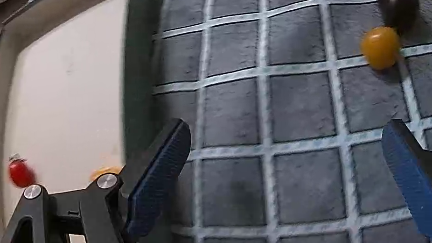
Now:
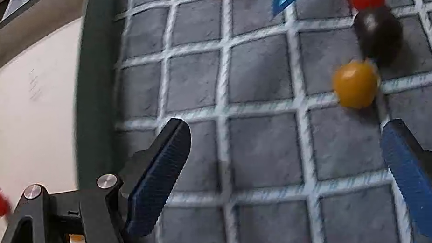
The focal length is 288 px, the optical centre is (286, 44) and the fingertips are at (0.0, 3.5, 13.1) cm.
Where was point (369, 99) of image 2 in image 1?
[392, 61]
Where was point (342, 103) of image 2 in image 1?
[369, 64]
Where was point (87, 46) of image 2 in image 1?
[132, 17]
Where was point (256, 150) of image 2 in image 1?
[293, 105]
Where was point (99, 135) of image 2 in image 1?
[141, 97]
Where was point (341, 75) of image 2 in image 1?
[368, 38]
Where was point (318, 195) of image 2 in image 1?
[350, 144]
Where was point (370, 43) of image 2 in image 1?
[391, 15]
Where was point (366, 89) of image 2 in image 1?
[390, 50]
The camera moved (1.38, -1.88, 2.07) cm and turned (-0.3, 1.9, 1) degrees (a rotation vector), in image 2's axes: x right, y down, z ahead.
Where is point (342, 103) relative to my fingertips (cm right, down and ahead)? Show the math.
Same point in image 1: (369, 64)
Lens distortion: small
Corrected for the turn = (369, 64) rotated by (0.3, -1.9, -1) degrees = (359, 61)
Disparity in y = 61 - 103 = -42 px
Pixels from centre = 61 - 44 = 17 px
Depth = (focal length × move down - pixels from centre × move ahead) / disparity = (288 × (-1.88) - 17 × 2.07) / (-42) = (-541.44 - 35.19) / (-42) = -576.63 / (-42) = 13.7 cm
Right of the camera = (x - centre x) × depth / focal length = (342 - 286) × 13.7 / 288 = 2.7 cm
Down from the camera = (y - centre y) × depth / focal length = (103 - 44) × 13.7 / 288 = 2.8 cm
Offset = (right, down, depth) - fingertips = (2.7, 2.8, 13.7) - (0.0, 3.5, 13.1) = (2.7, -0.7, 0.6) cm
Between the fingers? maybe
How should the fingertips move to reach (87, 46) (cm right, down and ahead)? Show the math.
Same point in image 1: (132, 17)
Lens distortion: too large to triangulate
Estimated depth ≈ 14.5 cm
Right of the camera ≈ -12.0 cm
Down from the camera ≈ 0.1 cm
Offset = (right, down, depth) - fingertips = (-12.0, 0.1, 14.5) - (0.0, 3.5, 13.1) = (-12.0, -3.4, 1.4) cm
Between the fingers? no
